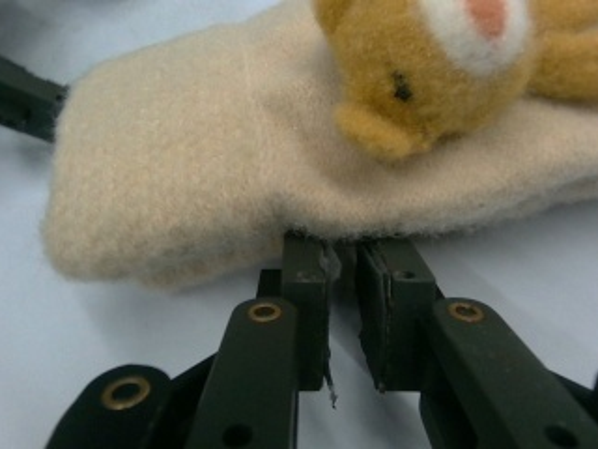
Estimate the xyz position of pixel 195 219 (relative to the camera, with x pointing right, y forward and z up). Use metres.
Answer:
(-0.026, 0.102, 0.001)

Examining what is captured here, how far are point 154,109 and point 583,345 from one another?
0.133m

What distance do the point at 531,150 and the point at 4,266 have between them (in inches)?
6.47

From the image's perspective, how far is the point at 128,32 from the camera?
182 millimetres

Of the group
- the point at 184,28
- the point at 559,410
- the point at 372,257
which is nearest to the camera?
the point at 559,410

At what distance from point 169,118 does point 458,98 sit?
7.5cm

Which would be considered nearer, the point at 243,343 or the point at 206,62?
the point at 243,343

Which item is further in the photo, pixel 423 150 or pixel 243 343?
pixel 423 150

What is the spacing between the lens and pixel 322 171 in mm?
90

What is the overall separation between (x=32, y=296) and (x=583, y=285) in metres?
0.165

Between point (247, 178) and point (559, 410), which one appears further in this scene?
point (247, 178)

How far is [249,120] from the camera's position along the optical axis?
109 mm

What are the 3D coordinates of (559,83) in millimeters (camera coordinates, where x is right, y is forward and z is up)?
(72, 110, 39)

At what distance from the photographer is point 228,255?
0.101 m

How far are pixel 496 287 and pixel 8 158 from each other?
0.587 ft

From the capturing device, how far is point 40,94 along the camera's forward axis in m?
0.132

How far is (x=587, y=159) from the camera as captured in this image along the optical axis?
0.339 ft

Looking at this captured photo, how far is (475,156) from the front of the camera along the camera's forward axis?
99 millimetres

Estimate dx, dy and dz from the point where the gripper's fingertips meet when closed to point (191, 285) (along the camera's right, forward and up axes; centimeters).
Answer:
(-4.1, 0.5, -0.9)

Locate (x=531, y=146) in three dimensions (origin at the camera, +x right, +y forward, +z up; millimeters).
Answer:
(61, 105, 20)

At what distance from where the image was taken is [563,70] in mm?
109

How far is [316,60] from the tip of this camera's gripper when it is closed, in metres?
0.055

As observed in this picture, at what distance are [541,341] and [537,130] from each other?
5.7 cm

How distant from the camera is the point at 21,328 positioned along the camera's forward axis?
124 mm

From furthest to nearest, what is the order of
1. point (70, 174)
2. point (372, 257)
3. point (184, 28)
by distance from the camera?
point (184, 28) > point (70, 174) > point (372, 257)

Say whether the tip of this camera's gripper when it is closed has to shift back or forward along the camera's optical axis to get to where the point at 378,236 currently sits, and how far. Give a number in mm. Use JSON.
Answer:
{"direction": "back", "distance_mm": 19}

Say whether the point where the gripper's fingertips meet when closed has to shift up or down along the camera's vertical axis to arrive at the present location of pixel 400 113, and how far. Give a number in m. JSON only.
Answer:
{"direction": "up", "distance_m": 0.035}
